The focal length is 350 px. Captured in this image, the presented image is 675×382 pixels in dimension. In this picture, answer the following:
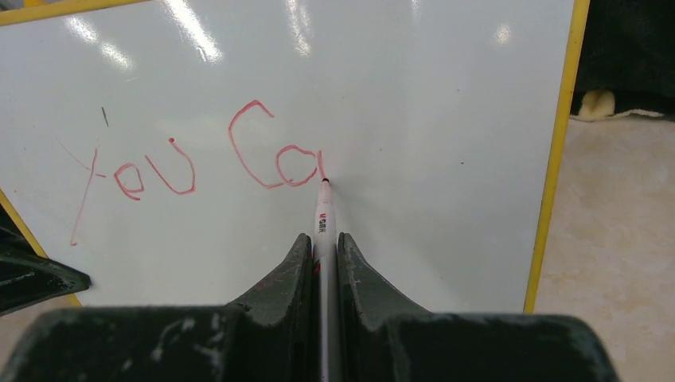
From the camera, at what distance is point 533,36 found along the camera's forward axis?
0.153 metres

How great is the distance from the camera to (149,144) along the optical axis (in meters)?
0.201

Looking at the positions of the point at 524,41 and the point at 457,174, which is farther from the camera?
the point at 457,174

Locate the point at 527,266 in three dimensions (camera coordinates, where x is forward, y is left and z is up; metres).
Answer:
(0.213, -0.118, -0.046)

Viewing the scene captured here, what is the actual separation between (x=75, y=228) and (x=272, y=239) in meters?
0.142

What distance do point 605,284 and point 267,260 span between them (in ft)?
0.955

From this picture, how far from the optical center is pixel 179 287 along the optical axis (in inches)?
10.17

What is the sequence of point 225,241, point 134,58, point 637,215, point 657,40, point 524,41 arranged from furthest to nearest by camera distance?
point 637,215 > point 657,40 > point 225,241 > point 134,58 > point 524,41

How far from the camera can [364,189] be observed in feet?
0.658

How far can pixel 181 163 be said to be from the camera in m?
0.206

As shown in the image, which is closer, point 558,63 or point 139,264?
point 558,63

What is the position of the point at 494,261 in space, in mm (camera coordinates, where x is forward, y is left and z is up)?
(215, -98, -43)

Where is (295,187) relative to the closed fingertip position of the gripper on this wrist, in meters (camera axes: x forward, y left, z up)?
(0.057, 0.021, 0.024)

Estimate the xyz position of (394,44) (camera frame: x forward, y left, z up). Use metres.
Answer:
(0.161, -0.027, 0.070)

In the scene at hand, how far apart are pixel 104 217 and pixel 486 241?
25.0cm

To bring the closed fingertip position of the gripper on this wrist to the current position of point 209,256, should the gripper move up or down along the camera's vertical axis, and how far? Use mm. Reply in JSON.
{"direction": "down", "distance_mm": 24}

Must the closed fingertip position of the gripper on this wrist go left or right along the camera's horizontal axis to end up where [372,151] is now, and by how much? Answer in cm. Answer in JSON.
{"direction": "right", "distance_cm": 2.3}

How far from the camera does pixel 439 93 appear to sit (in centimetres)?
17.0

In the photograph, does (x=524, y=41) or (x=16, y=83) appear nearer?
(x=524, y=41)

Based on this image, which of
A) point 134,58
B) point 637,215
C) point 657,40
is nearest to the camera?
point 134,58

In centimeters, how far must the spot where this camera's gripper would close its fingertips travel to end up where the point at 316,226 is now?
1.0

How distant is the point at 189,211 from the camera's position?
22.2cm

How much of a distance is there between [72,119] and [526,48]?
0.805 feet

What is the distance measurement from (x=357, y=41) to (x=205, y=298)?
209 millimetres

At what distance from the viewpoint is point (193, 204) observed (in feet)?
0.720

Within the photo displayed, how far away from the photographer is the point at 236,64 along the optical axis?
173 mm

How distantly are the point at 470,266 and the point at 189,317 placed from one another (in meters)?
0.214
